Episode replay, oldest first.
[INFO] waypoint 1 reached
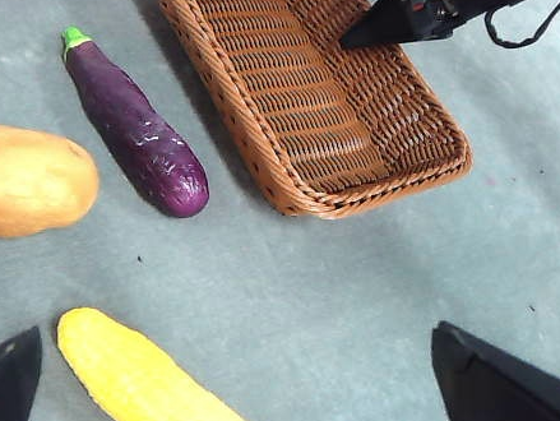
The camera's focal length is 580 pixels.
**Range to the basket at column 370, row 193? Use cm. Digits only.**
39.1

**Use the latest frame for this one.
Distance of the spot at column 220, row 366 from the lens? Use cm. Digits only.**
34.6

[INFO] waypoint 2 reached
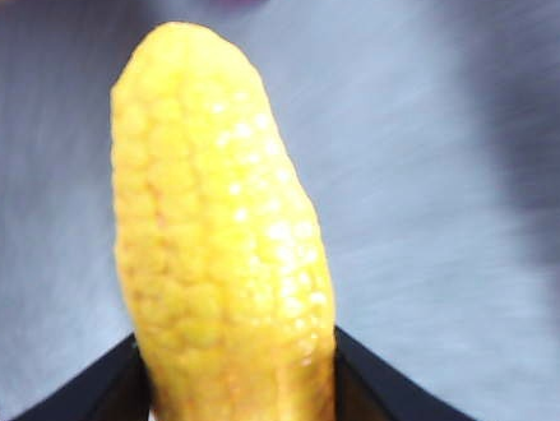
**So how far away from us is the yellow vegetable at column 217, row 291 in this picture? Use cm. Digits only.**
9.8

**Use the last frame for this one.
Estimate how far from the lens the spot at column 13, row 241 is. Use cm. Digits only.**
17.6

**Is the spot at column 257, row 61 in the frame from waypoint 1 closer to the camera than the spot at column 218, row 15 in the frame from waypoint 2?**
no

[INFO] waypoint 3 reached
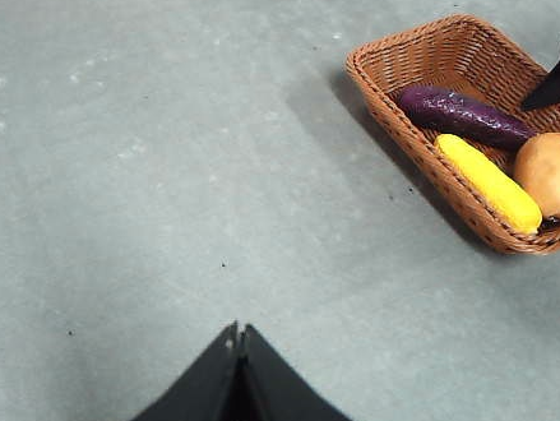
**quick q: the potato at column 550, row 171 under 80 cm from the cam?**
yes

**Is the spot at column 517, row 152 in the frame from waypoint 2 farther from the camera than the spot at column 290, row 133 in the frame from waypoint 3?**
no

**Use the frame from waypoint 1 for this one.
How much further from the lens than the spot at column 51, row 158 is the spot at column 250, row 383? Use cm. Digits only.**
4.7

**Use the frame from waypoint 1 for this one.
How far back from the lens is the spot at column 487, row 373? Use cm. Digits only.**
11.0

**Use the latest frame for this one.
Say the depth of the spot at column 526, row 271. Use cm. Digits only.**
56.0

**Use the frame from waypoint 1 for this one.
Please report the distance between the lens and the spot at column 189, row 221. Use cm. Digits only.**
39.1

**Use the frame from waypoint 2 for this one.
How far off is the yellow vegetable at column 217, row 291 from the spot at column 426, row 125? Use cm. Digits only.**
16.8

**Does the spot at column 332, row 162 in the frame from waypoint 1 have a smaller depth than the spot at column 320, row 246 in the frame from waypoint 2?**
no

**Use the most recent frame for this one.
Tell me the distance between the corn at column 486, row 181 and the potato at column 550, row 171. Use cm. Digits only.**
5.8

